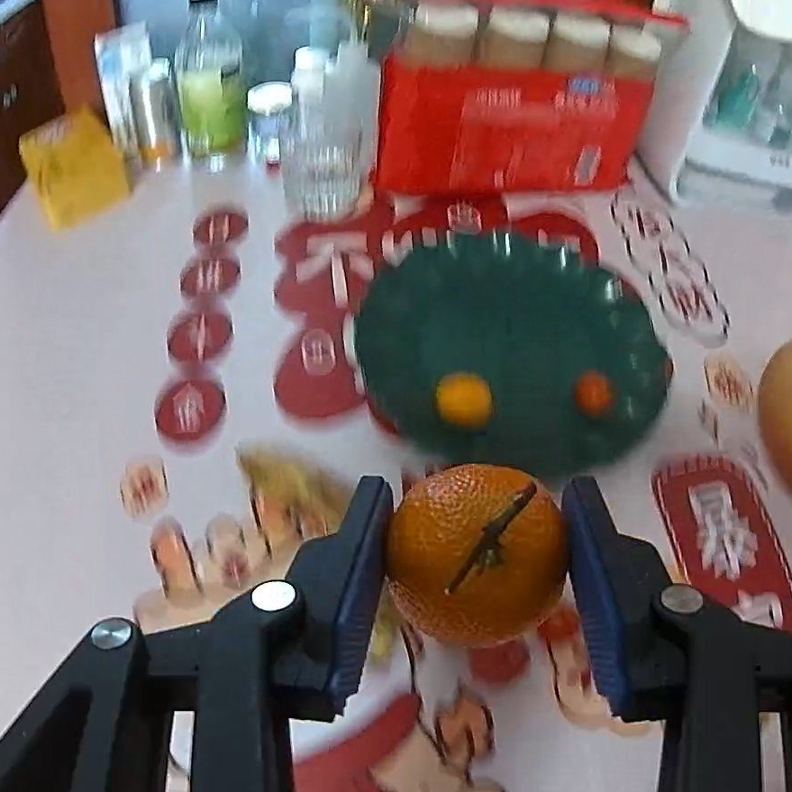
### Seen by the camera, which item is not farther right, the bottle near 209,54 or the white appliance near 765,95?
the bottle

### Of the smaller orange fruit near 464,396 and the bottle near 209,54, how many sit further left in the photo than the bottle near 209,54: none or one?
none

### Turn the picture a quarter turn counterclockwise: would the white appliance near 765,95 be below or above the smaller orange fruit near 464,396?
above

